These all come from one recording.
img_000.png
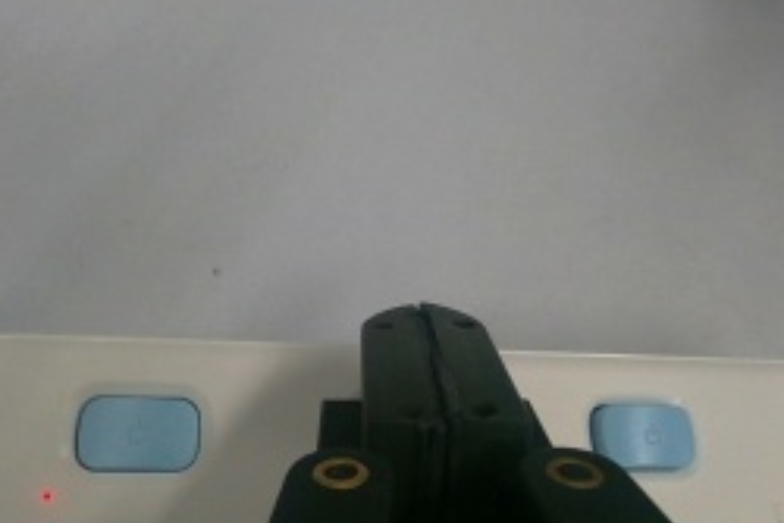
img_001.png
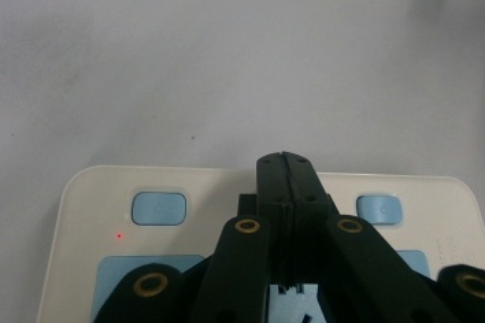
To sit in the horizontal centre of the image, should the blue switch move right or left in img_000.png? left
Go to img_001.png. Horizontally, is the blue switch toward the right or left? right
